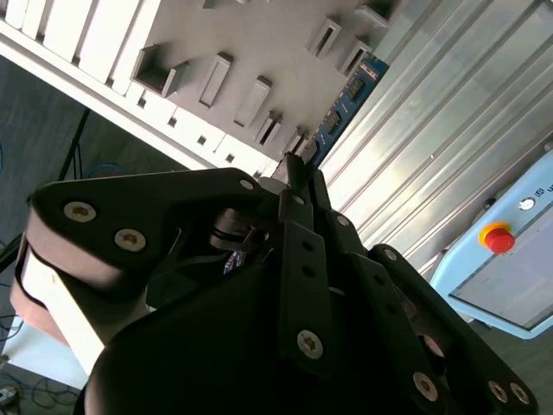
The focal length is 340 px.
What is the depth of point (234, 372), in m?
0.062
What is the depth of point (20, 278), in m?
0.085
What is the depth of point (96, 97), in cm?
39.2
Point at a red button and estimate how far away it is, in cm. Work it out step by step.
Pixel: (499, 241)
Edges: (490, 231), (509, 250)
Apparent size = sqrt((509 - 490)**2 + (250 - 231)**2) = 27 px
Actual size ~ 3.0 cm
Distance = focal length * actual size / apparent size = 340 * 3.0 / 27 = 37.8 cm
